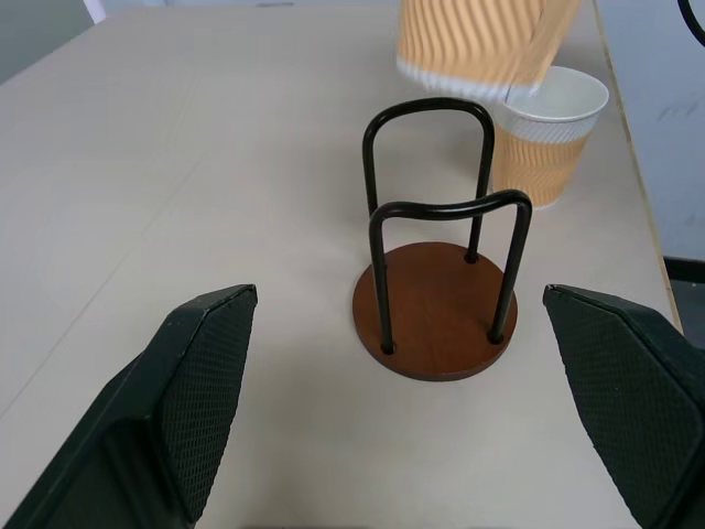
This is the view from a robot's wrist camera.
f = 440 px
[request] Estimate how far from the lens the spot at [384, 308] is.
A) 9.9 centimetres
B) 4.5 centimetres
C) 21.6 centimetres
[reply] C
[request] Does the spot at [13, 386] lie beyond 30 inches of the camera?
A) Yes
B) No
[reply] B
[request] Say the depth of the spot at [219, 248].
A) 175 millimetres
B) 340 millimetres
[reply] B
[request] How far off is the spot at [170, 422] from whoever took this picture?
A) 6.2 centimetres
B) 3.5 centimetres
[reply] A
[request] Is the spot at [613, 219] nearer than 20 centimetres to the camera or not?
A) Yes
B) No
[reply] B
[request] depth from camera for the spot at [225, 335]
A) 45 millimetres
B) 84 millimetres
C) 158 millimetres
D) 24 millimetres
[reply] B
